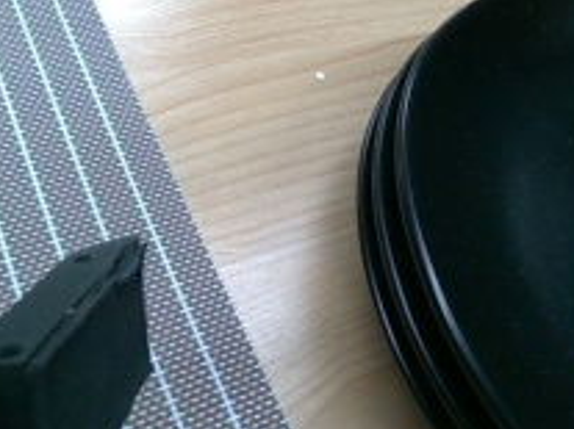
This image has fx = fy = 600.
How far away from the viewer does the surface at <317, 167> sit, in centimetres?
20.2 cm.
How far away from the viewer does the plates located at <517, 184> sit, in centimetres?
17.4 cm.
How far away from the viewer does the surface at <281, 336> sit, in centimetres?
16.7 cm.
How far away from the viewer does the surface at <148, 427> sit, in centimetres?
14.5 cm.
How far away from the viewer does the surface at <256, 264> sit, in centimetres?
17.7 cm.
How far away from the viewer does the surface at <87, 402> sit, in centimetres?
7.9 cm.
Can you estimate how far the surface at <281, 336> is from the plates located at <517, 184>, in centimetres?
8.2 cm.
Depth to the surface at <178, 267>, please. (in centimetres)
17.0 cm.
